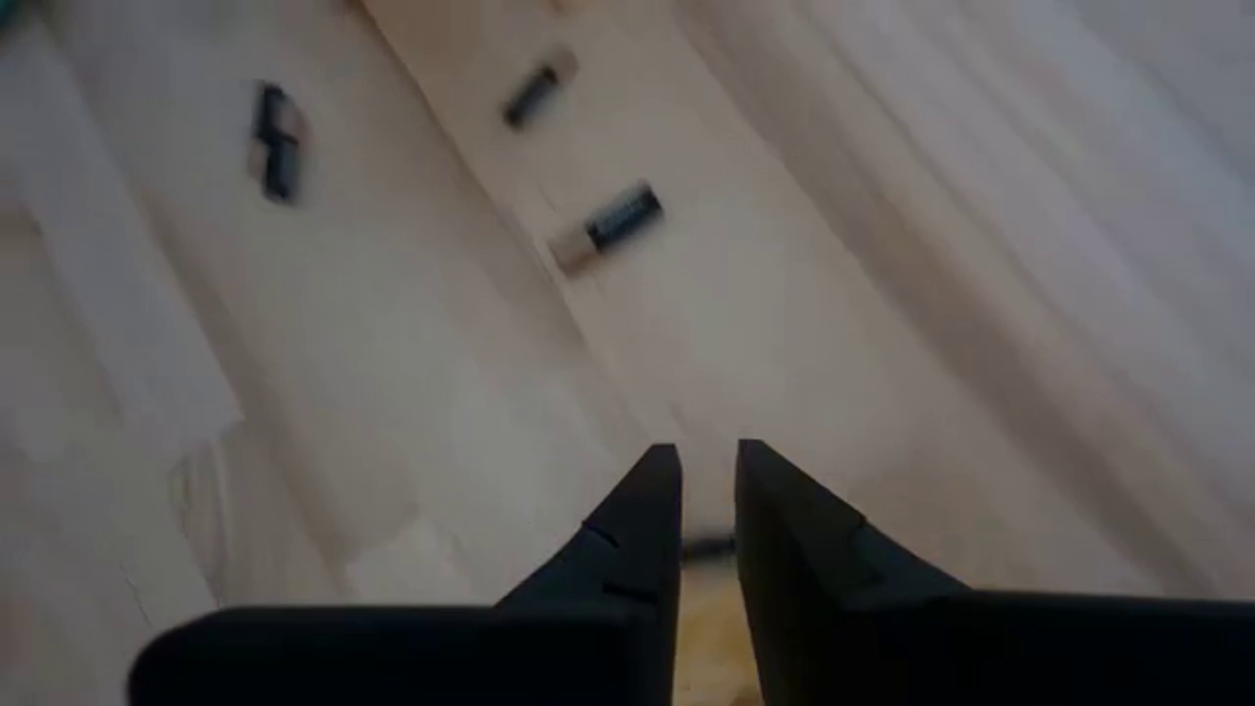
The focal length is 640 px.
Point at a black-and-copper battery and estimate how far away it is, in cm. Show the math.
Pixel: (634, 212)
Opposite edges: (556, 262), (655, 196)
Size in pixels = sqrt((655 - 556)**2 + (262 - 196)**2) = 119 px
Physical size ~ 5.0 cm
Depth = focal length * physical size / size in pixels = 640 * 5.0 / 119 = 26.9 cm
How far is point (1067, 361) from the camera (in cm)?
24.4
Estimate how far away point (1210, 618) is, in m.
0.035
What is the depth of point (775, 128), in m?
0.273
